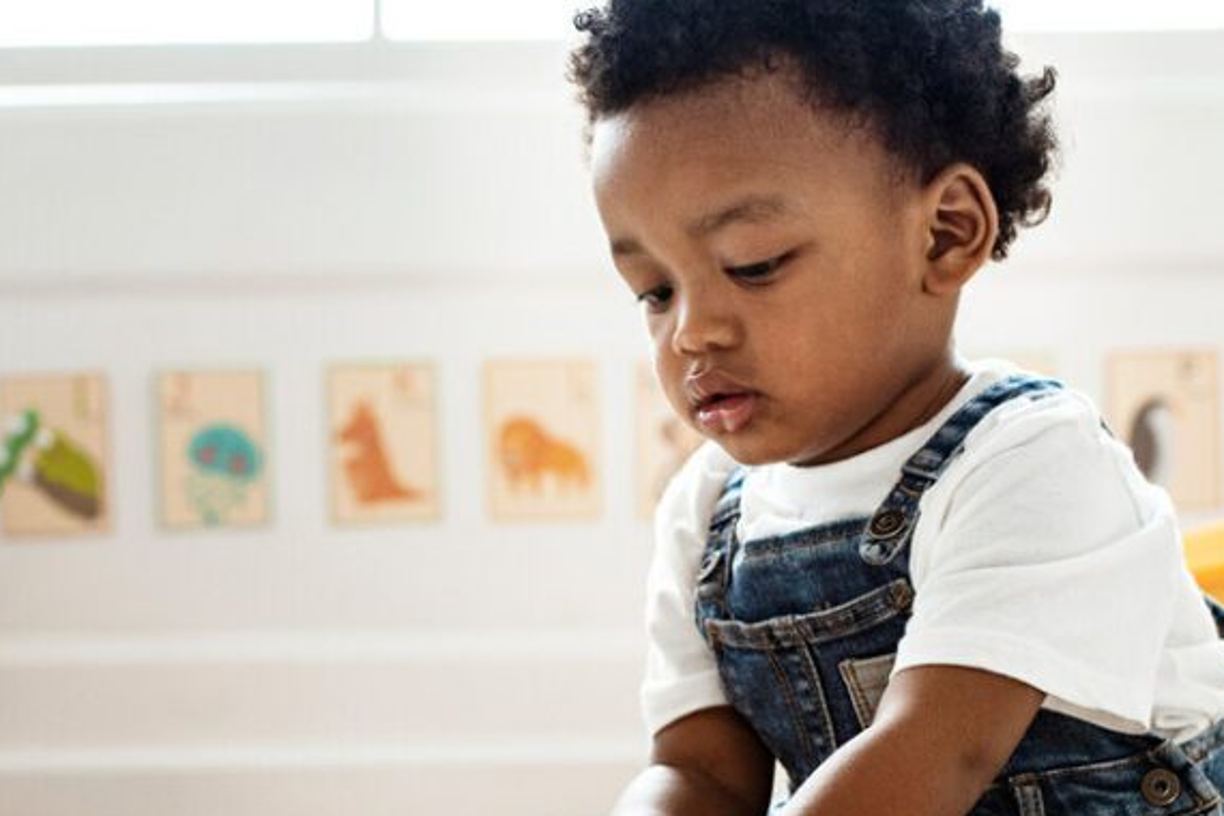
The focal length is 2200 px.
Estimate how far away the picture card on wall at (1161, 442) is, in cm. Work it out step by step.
Opposite edges: (1184, 348), (1184, 517)
Real size: about 15.2 cm
Size in pixels = 517 - 348 = 169 px
Distance = focal length * real size / size in pixels = 2200 * 15.2 / 169 = 197.9 cm
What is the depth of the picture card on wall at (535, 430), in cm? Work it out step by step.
Opposite edges: (542, 358), (542, 522)
Real size: about 14.8 cm
Size in pixels = 522 - 358 = 164 px
Distance = focal length * real size / size in pixels = 2200 * 14.8 / 164 = 198.5 cm
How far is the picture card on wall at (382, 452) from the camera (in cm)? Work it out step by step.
Opposite edges: (382, 361), (382, 523)
Real size: about 14.6 cm
Size in pixels = 523 - 361 = 162 px
Distance = focal length * real size / size in pixels = 2200 * 14.6 / 162 = 198.3 cm
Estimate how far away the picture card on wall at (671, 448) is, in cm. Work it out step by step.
Opposite edges: (646, 363), (651, 512)
Real size: about 13.4 cm
Size in pixels = sqrt((651 - 646)^2 + (512 - 363)^2) = 149 px
Distance = focal length * real size / size in pixels = 2200 * 13.4 / 149 = 197.9 cm
